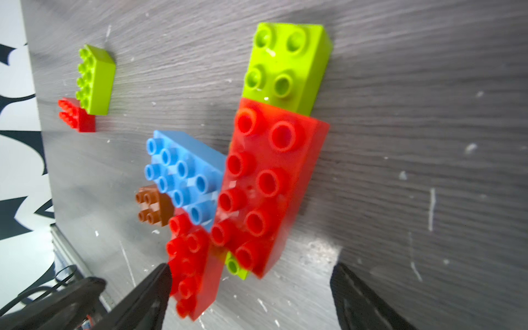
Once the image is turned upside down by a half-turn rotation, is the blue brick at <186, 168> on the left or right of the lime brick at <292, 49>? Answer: Right
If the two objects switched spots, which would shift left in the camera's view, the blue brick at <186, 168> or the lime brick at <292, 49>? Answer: The lime brick
